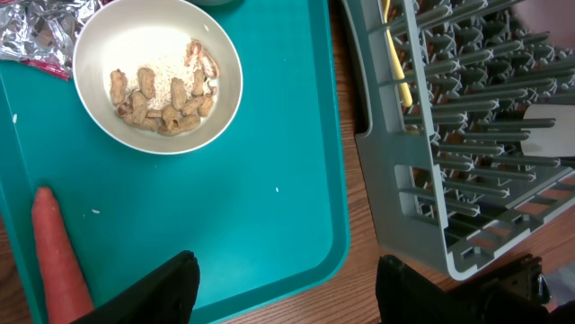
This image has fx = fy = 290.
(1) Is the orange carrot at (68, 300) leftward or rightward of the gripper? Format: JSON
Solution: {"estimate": "left"}
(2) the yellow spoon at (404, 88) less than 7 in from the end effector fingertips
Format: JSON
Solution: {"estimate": false}
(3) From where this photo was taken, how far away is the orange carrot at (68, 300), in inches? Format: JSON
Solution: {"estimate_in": 9.2}
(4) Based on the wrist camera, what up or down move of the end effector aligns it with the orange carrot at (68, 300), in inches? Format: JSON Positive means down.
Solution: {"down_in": 5.1}
